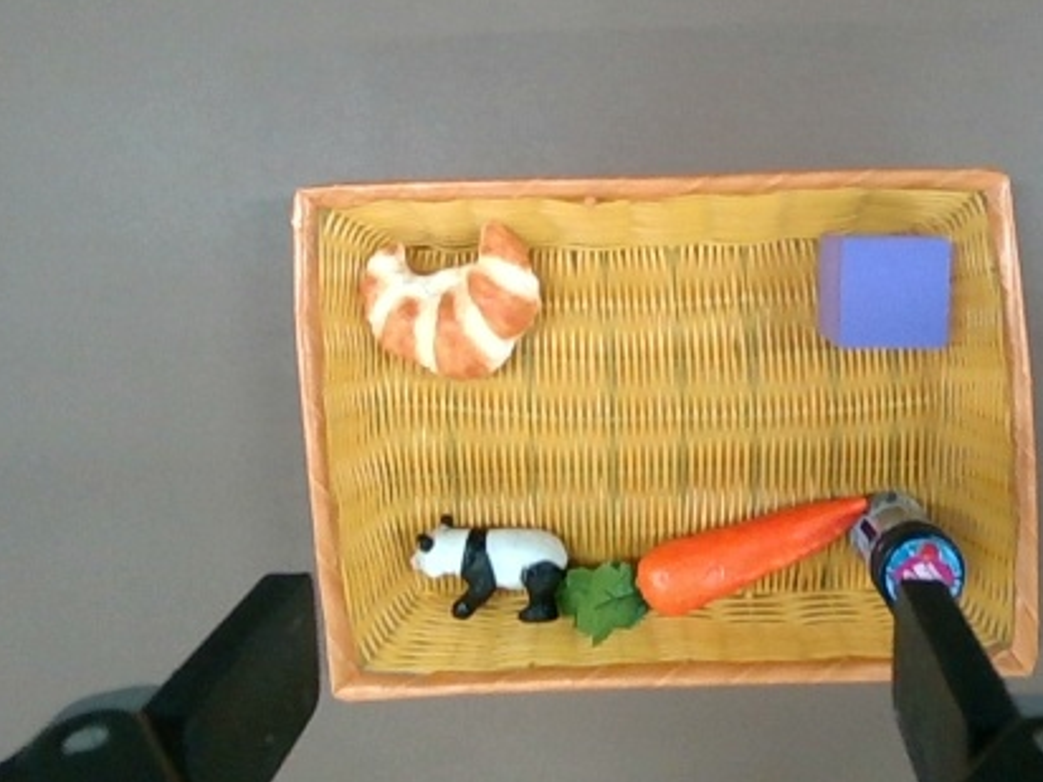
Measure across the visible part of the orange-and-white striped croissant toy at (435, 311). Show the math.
Actual size ≈ 9.7 cm
Endpoints: (370, 327), (537, 287)
Size in the image = √((537 - 370)² + (327 - 287)²) = 172 px
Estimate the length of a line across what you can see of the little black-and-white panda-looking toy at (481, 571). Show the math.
Actual size ≈ 8.7 cm
Endpoints: (412, 562), (560, 582)
Size in the image = √((560 - 412)² + (582 - 562)²) = 149 px
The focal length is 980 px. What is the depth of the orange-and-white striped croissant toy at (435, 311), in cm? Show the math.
Distance = focal length × actual size / size in the image = 980 × 9.7 / 172 = 55.3 cm
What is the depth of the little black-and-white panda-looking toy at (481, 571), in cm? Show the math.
Distance = focal length × actual size / size in the image = 980 × 8.7 / 149 = 57.2 cm
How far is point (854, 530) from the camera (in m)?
0.580
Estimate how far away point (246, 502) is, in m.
0.596
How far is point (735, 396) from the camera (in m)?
0.598
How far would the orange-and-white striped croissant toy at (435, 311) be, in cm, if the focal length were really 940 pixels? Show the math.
Distance = focal length × actual size / size in the image = 940 × 9.7 / 172 = 53.0 cm
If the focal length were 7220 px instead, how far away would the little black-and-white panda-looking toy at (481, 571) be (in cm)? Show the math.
Distance = focal length × actual size / size in the image = 7220 × 8.7 / 149 = 421.6 cm
